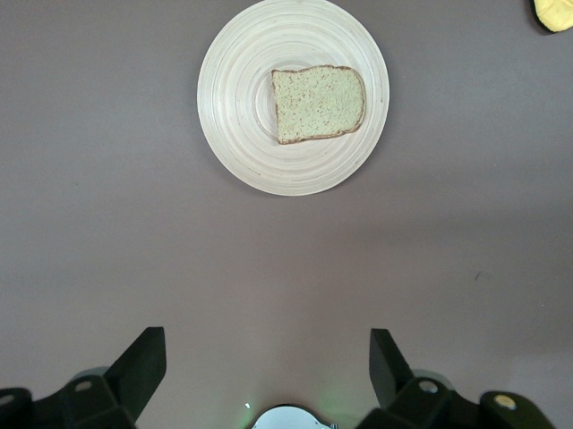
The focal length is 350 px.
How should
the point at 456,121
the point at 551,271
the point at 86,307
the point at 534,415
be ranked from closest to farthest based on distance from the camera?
1. the point at 534,415
2. the point at 456,121
3. the point at 551,271
4. the point at 86,307

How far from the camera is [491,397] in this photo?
0.326 feet

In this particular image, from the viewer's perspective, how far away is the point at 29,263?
658 mm

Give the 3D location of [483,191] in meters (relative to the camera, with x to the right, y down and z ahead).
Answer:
(0.340, -0.047, 0.603)

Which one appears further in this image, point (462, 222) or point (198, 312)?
point (198, 312)

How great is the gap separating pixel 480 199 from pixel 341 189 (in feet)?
0.801

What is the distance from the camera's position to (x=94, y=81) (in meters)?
0.585

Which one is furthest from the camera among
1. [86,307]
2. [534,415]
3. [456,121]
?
[86,307]

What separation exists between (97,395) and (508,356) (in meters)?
0.771

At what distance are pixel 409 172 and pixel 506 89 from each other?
20.2 centimetres

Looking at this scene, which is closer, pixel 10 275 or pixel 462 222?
pixel 462 222

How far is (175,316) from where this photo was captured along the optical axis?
2.204ft

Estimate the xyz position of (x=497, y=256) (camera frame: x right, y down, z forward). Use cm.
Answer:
(37.8, 6.9, 62.6)

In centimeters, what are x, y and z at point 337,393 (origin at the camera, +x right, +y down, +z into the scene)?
(9.8, 35.4, 69.5)

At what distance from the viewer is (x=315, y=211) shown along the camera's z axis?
622 millimetres

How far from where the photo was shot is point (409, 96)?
57.6 centimetres

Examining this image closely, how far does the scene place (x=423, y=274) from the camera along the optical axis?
2.093 ft

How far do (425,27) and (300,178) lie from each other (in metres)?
0.315

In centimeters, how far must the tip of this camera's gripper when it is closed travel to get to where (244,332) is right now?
53.9

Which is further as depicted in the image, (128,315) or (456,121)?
(128,315)

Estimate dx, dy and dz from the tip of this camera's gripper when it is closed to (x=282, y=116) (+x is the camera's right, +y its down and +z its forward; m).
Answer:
(-0.001, -0.227, 0.397)

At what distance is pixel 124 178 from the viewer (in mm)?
619

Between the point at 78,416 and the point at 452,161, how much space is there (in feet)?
2.043

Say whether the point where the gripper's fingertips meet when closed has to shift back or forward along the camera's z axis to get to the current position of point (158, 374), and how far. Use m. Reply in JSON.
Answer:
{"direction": "back", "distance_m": 0.019}

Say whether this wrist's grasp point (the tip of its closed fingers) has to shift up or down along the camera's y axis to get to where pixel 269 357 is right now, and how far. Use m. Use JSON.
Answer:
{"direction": "down", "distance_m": 0.212}

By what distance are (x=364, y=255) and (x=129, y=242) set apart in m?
0.436

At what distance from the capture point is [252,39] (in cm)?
54.1
